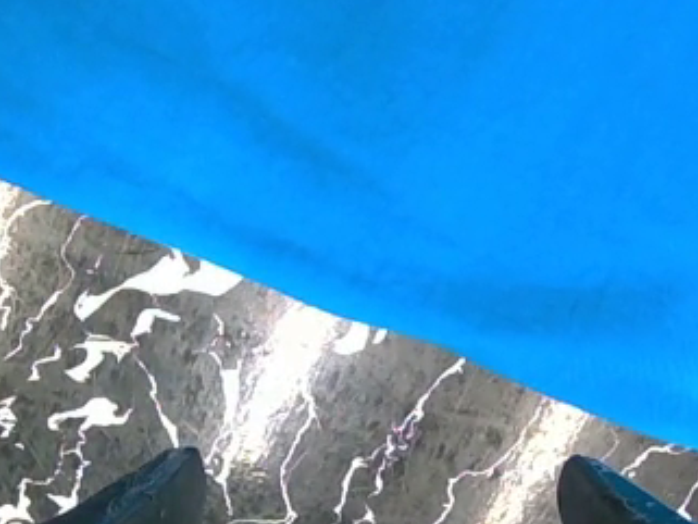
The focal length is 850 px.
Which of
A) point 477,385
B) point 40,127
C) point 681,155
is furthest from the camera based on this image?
point 477,385

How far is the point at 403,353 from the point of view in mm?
254

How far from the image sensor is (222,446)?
258 mm

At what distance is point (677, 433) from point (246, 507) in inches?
5.62

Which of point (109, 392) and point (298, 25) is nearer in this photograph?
point (298, 25)

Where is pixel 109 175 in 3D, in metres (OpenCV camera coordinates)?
(-0.060, -0.021, 0.221)

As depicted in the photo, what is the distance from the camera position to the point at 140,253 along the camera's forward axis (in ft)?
0.771

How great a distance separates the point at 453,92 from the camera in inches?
8.83

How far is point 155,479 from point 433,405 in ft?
0.489

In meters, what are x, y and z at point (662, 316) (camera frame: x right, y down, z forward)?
(0.096, 0.017, 0.254)

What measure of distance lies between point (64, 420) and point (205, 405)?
4.1cm

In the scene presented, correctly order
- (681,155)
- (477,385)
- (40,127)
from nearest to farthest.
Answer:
(40,127) < (681,155) < (477,385)

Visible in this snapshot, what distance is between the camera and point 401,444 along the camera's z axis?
0.265 m

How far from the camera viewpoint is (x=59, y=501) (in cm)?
25.9

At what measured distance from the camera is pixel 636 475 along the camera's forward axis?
27.9 cm

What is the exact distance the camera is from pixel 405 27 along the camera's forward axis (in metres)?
0.218

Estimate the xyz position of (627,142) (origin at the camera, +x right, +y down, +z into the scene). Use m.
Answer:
(0.076, -0.033, 0.234)

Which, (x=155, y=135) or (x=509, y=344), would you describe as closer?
(x=155, y=135)

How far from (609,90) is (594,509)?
13.7cm

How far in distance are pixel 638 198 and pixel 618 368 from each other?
0.180 ft

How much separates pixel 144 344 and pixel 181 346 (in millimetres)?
10

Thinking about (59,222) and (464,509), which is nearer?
(59,222)

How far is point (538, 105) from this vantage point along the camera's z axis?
0.228 meters
